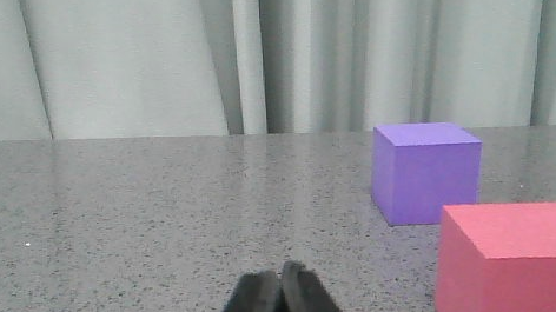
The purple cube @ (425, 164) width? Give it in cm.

7.9 cm

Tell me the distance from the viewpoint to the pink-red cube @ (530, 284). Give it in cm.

23.9 cm

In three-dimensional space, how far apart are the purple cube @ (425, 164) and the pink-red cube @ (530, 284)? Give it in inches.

6.5 in

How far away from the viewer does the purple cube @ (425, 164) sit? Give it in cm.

39.6 cm

